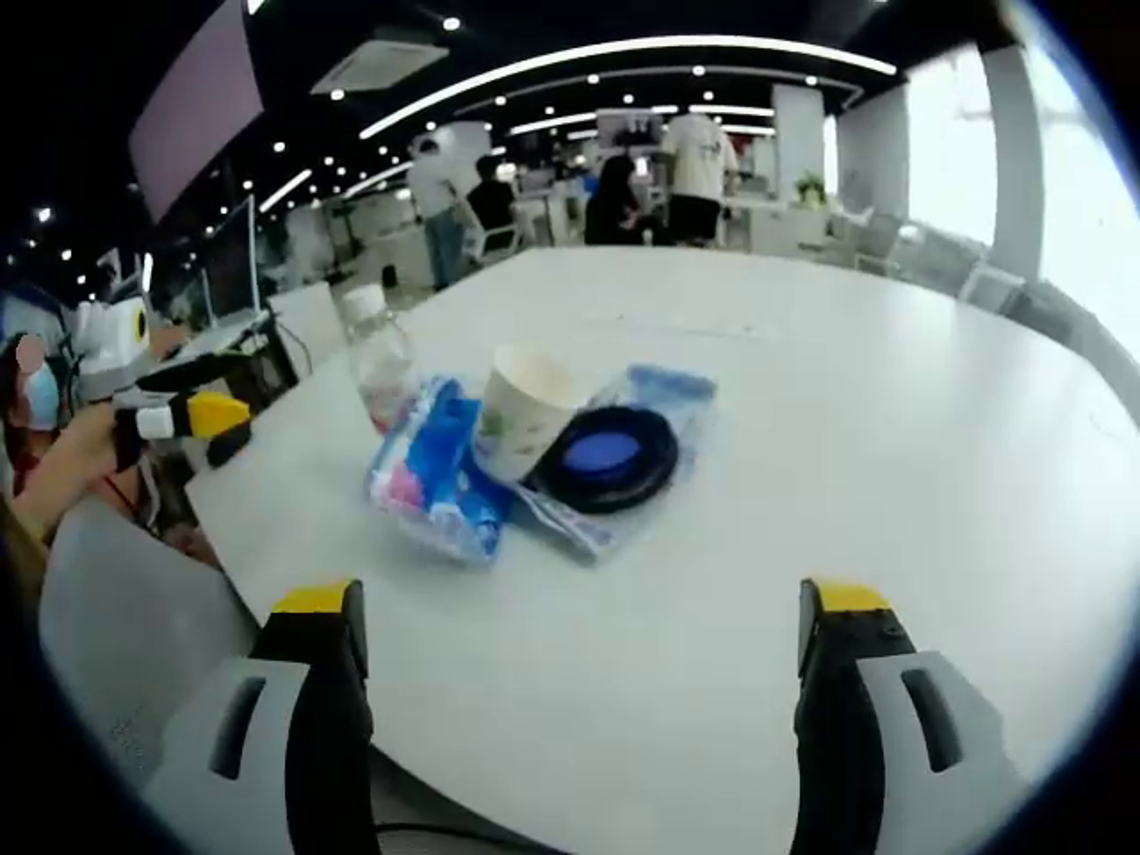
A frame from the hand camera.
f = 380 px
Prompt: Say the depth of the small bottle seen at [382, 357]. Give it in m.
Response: About 0.257 meters

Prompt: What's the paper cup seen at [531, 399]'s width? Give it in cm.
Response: About 5.8 centimeters

